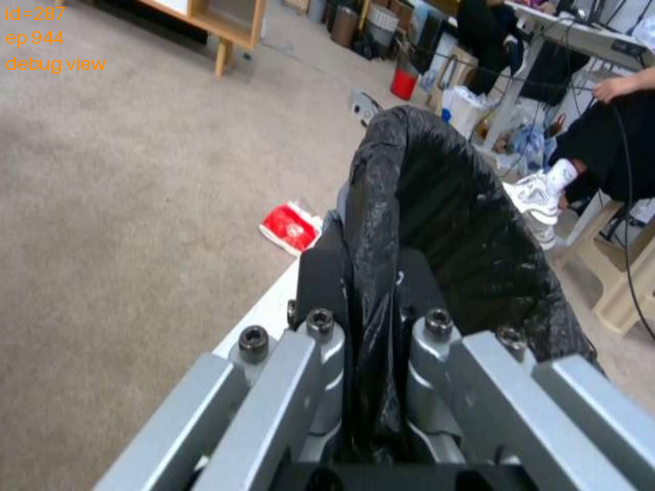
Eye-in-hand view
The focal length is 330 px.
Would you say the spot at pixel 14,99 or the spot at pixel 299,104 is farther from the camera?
spot at pixel 299,104
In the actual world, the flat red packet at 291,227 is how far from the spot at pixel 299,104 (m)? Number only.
0.951
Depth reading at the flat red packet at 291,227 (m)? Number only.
0.918
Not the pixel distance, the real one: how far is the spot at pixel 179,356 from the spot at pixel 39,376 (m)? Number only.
0.197
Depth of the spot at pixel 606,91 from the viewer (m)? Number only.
1.291
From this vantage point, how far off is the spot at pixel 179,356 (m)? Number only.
0.598
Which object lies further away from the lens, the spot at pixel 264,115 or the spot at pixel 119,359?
spot at pixel 264,115
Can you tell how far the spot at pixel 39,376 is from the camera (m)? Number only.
0.499
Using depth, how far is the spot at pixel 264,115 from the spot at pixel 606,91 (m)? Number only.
1.385
